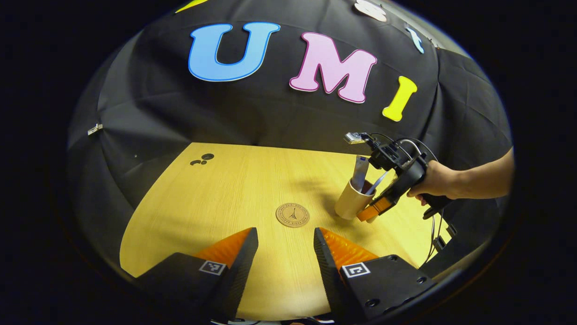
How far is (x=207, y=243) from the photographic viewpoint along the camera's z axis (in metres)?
0.243

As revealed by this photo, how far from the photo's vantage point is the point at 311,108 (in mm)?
590

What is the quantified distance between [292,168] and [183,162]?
0.435 meters

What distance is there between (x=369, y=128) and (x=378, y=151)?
0.506 metres

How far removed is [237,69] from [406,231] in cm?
85.5

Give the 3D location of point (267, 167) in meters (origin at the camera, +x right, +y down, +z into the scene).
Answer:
(-0.081, 0.021, 0.563)

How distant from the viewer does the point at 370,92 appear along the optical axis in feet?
1.834

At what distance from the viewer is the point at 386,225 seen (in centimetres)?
36.2

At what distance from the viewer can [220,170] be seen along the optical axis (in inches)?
19.29

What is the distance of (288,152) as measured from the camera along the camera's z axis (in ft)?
2.305

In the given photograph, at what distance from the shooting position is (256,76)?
45.2cm

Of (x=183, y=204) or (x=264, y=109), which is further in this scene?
(x=264, y=109)

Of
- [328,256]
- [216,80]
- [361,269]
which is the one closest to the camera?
[361,269]

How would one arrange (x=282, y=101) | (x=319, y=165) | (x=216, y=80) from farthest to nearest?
(x=319, y=165), (x=282, y=101), (x=216, y=80)

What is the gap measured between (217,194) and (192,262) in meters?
0.356

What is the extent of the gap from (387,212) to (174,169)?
30.96 inches

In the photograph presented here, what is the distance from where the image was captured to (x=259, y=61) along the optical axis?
410 millimetres

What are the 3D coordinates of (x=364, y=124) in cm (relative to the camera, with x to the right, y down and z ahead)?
(38.1, -21.8, 67.1)

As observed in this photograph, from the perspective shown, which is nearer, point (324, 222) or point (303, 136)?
point (324, 222)

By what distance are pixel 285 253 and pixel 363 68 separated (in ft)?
2.620

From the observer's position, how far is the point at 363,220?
1.006 ft

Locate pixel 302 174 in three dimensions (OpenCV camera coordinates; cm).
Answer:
(5.2, 5.3, 56.0)

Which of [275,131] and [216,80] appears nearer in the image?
[216,80]
